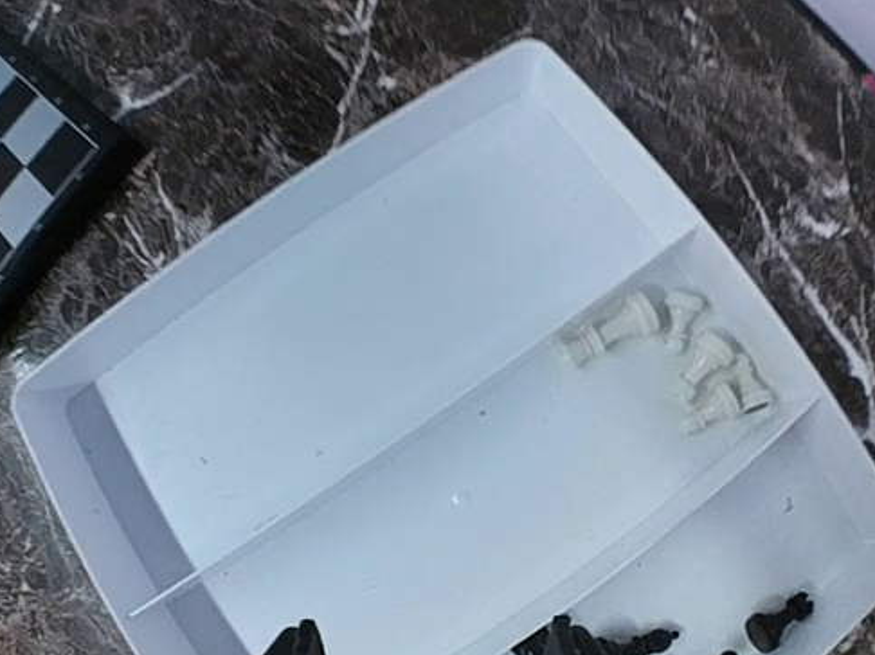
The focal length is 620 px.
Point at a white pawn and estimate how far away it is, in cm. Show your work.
Pixel: (683, 305)
Endpoints: (664, 347), (690, 293)
Size in pixels = √((690 − 664)² + (347 − 293)²) = 60 px
Actual size ≈ 2.3 cm
Distance from the camera = focal length × actual size ÷ size in pixels = 620 × 2.3 ÷ 60 = 23.8 cm
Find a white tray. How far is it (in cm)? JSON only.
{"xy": [337, 405], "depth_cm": 23.9}
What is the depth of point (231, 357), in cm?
24.5
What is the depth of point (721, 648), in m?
0.209
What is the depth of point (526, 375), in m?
0.237
